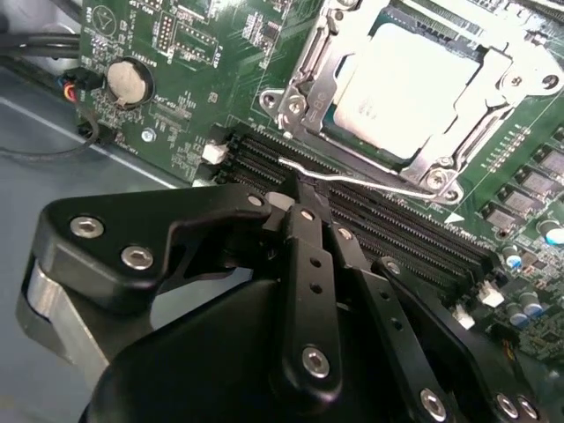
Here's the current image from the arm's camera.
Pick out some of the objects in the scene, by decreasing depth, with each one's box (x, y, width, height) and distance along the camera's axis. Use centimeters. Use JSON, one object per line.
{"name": "black cable", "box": [0, 46, 79, 13], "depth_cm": 18.2}
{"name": "black cable", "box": [0, 33, 80, 15], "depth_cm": 18.0}
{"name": "black cable", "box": [0, 103, 100, 59], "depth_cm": 15.8}
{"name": "green motherboard", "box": [81, 0, 483, 364], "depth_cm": 15.7}

